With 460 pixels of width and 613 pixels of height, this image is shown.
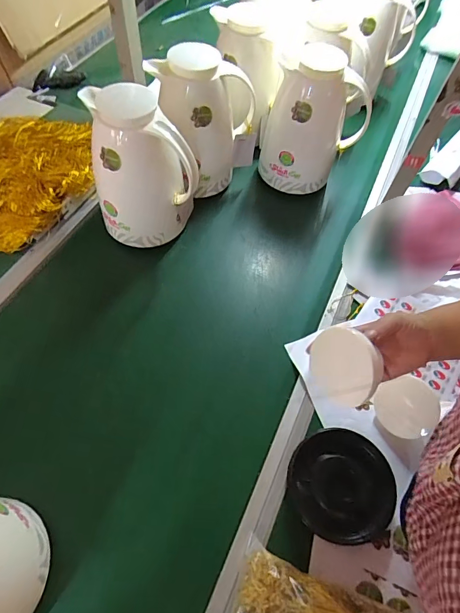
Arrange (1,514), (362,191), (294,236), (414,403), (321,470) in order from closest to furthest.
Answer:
(1,514) < (321,470) < (414,403) < (294,236) < (362,191)

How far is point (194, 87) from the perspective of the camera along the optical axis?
662 millimetres

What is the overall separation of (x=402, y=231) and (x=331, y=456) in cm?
47.8

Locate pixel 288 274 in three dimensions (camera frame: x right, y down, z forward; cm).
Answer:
(11.5, -6.3, 73.8)

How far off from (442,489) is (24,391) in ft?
1.821

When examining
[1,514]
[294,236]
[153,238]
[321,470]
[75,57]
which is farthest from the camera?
[75,57]

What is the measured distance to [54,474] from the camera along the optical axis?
550 mm

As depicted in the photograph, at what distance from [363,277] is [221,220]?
313 mm

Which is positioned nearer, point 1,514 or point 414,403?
point 1,514

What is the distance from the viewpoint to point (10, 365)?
1.874 feet

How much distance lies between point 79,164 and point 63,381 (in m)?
0.435

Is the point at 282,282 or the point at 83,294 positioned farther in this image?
the point at 282,282

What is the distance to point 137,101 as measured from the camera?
592 mm

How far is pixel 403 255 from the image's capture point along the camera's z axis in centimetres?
74.7

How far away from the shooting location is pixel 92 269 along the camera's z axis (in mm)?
677

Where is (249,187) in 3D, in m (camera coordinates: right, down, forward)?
(0.044, -0.264, 0.834)

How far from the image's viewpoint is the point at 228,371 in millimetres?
644

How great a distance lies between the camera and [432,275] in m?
0.744

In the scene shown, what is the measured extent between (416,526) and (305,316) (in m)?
0.364

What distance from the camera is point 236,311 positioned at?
68.9 centimetres

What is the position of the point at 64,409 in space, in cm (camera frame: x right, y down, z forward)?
(-25.8, 16.1, 58.8)

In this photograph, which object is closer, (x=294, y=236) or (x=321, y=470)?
(x=321, y=470)

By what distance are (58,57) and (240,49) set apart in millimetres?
595
